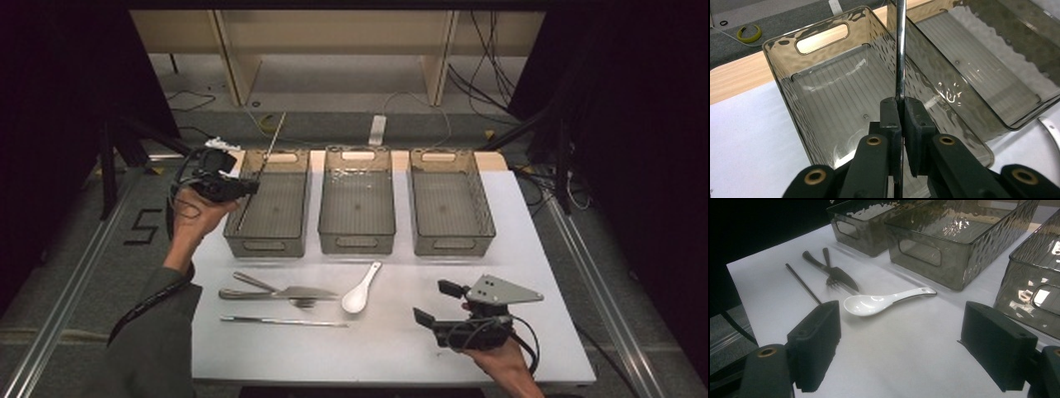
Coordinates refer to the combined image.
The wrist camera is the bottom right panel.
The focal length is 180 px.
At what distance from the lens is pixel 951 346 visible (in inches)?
8.02

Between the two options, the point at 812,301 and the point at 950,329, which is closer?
the point at 950,329

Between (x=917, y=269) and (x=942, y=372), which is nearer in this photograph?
(x=942, y=372)

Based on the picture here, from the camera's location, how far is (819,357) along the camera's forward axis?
0.070 m

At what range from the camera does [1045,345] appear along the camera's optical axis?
188mm

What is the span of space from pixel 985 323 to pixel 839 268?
0.997ft

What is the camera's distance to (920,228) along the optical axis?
370 millimetres

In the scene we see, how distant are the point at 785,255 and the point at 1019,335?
1.588 ft

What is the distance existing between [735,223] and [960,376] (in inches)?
50.64

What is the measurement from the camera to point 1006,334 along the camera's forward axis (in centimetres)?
6.9

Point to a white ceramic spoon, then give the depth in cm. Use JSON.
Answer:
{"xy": [875, 302], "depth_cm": 26.6}

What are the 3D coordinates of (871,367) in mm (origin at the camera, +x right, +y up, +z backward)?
(-15, -76, -199)

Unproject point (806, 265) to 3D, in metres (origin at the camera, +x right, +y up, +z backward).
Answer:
(-0.167, 0.072, -0.385)

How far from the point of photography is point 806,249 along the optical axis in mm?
441

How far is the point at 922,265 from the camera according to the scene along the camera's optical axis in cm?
28.7

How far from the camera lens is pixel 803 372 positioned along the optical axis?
6.6cm

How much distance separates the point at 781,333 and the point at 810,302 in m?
0.065

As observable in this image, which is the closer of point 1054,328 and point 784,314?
point 1054,328
